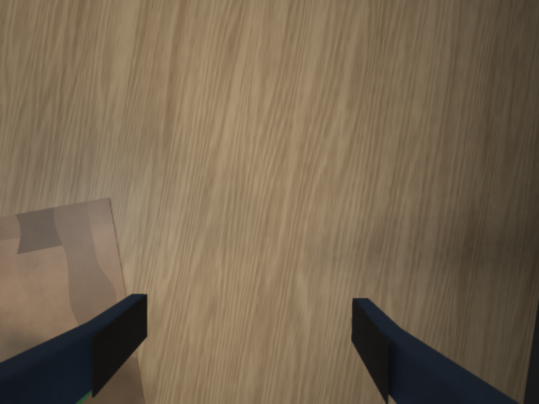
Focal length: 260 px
Aligning the TCP with pixel column 113, row 117 requires a shift to the left.
My fingers reach pixel column 317, row 77 once I move 5.9 centimeters to the right, 18.5 centimeters up and 14.5 centimeters forward.
Pixel column 113, row 117 lies ahead of the gripper tips, along the gripper axis, by 14.2 centimeters.
